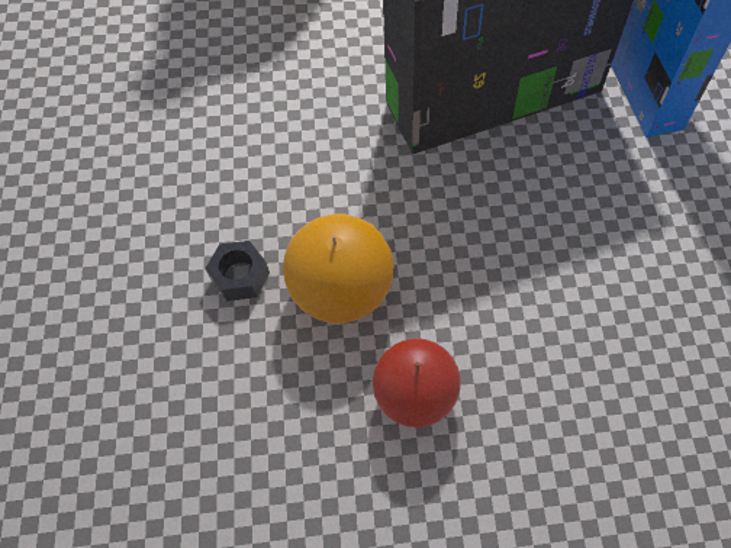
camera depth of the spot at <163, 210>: 621 mm.
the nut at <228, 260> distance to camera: 586 mm.
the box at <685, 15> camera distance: 529 mm.
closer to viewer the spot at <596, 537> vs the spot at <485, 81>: The spot at <596, 537>.
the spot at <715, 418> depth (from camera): 522 mm.
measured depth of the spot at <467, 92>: 587 mm.
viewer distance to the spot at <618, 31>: 589 mm.
